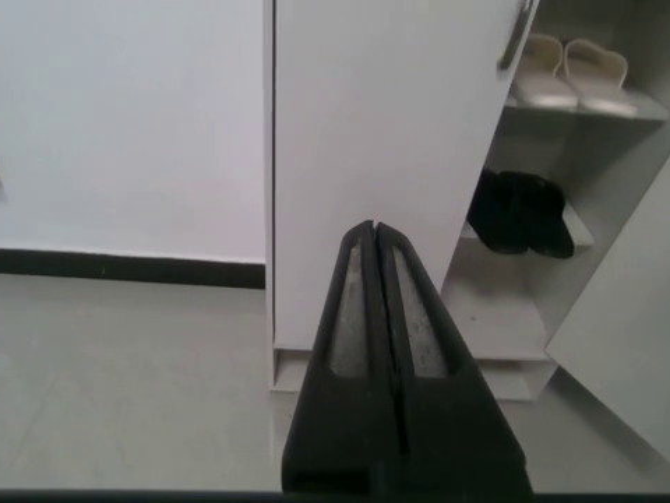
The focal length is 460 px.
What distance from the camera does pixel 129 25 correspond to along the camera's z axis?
25.92 inches

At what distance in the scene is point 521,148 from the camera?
79.1cm

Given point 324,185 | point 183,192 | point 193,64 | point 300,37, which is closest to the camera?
point 300,37

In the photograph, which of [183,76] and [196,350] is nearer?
[183,76]

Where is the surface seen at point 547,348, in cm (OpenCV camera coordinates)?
(35.5, 16.2, 75.5)

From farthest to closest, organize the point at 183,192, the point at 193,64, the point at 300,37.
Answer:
the point at 183,192, the point at 193,64, the point at 300,37

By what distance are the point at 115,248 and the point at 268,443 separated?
0.494m

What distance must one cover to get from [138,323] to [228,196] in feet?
1.019

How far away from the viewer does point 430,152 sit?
49.8 centimetres

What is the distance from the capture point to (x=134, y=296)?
938mm

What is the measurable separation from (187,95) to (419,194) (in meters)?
0.421

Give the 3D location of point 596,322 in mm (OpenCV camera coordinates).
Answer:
(385, 104, 664)

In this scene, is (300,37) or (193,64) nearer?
(300,37)

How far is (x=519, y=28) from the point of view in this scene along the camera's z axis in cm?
41.1

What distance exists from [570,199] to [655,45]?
248 mm

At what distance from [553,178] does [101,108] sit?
2.537 ft

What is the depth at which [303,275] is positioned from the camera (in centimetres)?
60.7

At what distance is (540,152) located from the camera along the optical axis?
796 millimetres

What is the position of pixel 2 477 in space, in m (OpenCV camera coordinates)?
(-0.499, 0.338, 0.675)

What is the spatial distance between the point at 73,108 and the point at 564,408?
3.327ft

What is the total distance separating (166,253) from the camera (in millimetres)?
926

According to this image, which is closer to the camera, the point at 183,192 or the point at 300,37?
the point at 300,37

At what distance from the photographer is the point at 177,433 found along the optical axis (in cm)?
74.7
